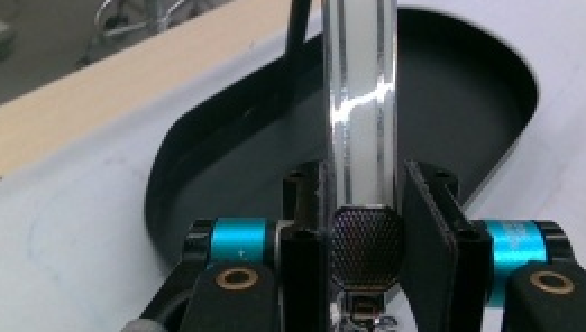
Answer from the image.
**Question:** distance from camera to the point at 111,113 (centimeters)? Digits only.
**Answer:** 35.6

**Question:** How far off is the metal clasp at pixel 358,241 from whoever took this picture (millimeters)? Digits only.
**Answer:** 91

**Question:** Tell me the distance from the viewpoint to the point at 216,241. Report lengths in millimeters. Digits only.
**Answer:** 82

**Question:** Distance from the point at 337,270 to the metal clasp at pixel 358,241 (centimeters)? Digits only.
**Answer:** 0.7

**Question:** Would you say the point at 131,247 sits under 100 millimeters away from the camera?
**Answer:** no

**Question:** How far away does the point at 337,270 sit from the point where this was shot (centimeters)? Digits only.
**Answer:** 9.3

